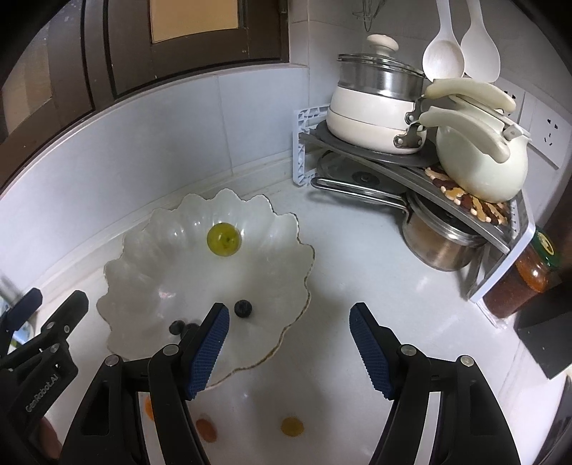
[request] What width must the gripper clear to close on the green grape at (223, 238)?
[reply] 0.050 m
[request] What's the range from the camera to the bowl at (167, 277)?
[reply] 0.293 m
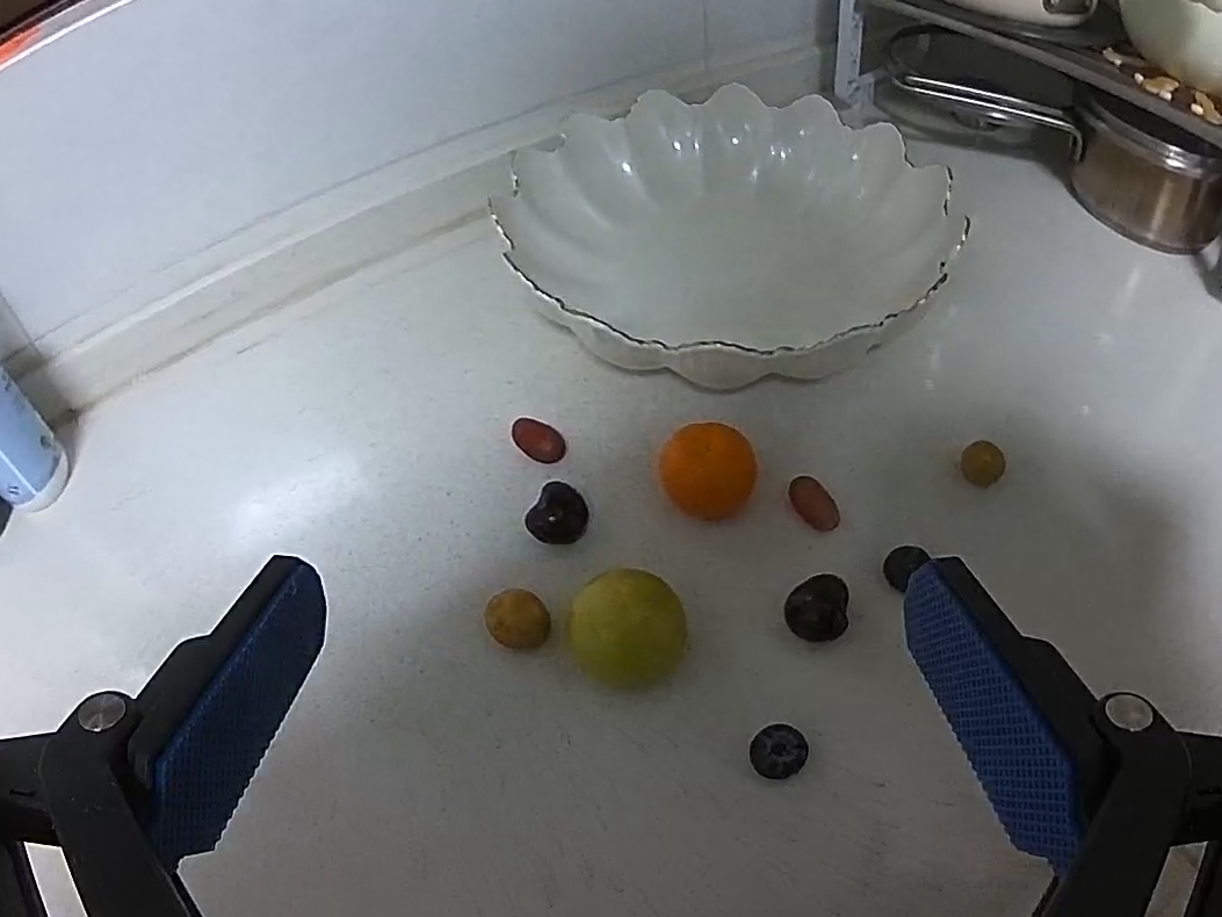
[request] What width must the gripper clear to close on the yellow-green fruit at (624, 621)?
[reply] 0.045 m
[request] What's the range from the camera to the dark berry at (780, 751)?
[reply] 0.235 m
